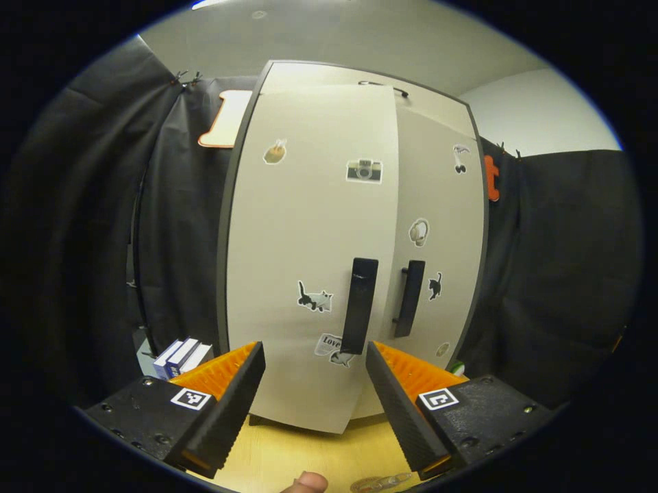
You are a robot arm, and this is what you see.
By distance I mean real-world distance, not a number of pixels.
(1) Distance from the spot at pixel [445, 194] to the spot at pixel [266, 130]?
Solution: About 32 centimetres.
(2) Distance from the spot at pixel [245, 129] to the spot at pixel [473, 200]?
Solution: About 44 centimetres.
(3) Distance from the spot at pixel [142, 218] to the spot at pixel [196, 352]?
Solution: About 50 centimetres.
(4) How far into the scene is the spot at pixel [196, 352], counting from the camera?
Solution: About 44 centimetres.
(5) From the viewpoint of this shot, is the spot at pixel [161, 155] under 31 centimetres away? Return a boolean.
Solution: False
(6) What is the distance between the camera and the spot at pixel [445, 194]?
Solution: About 33 centimetres.
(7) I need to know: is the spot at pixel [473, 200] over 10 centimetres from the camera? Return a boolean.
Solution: True
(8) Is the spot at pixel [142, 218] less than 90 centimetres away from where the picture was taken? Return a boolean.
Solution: True
